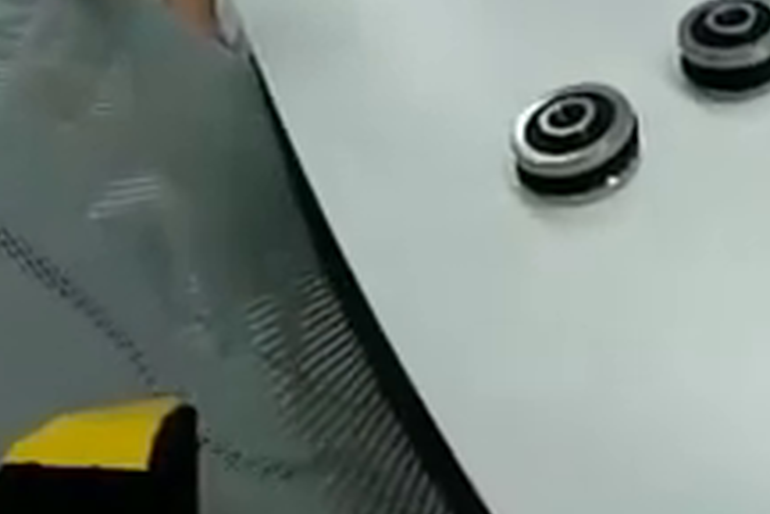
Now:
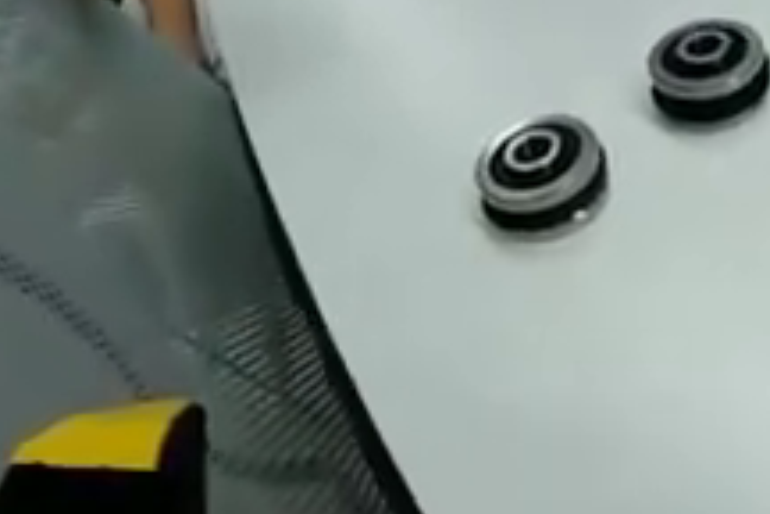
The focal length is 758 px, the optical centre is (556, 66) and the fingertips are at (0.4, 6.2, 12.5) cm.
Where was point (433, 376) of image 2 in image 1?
[468, 338]
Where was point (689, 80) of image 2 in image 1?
[717, 50]
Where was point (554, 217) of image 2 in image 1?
[588, 182]
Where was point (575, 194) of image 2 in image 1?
[608, 160]
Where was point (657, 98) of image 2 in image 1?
[686, 67]
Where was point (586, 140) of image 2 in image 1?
[619, 108]
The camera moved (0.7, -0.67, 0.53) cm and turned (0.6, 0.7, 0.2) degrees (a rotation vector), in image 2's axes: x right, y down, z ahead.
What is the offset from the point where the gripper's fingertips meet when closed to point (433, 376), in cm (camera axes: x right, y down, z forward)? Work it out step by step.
In image 1: (468, 338)
Lens distortion: too large to triangulate
Depth ≈ 20.5 cm
Right of the camera ≈ -3.6 cm
Down from the camera ≈ 9.0 cm
Offset = (right, down, depth) - fingertips = (-3.6, 9.0, 20.5) - (0.4, 6.2, 12.5) = (-4.0, 2.8, 8.0) cm
Between the fingers? no
